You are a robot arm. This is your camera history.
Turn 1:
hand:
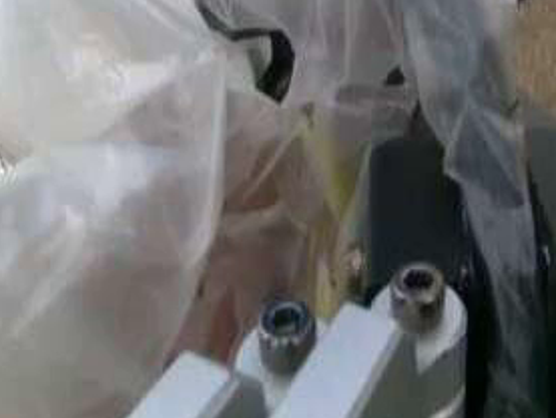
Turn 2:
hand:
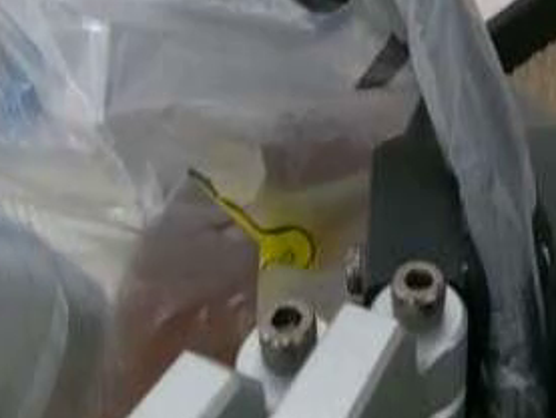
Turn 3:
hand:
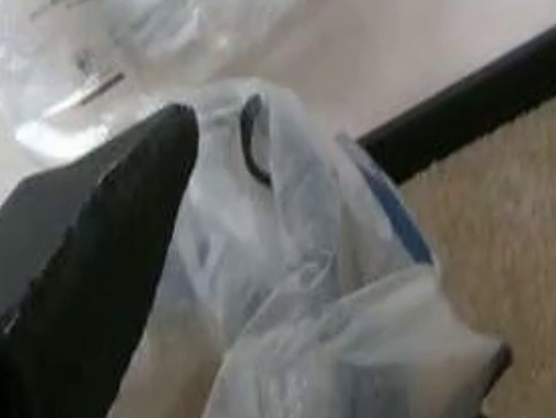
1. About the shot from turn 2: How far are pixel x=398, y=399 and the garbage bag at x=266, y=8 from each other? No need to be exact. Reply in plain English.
A string stretched from pixel x=398, y=399 to the garbage bag at x=266, y=8 would measure 0.08 meters.
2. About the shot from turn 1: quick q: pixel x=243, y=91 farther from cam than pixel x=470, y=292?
Yes.
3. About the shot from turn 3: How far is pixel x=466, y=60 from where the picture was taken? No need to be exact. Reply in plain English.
Pixel x=466, y=60 lies at roughly 0.52 meters from the camera.
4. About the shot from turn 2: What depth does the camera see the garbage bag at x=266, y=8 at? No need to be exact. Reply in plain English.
The range from the camera to the garbage bag at x=266, y=8 is 0.14 meters.
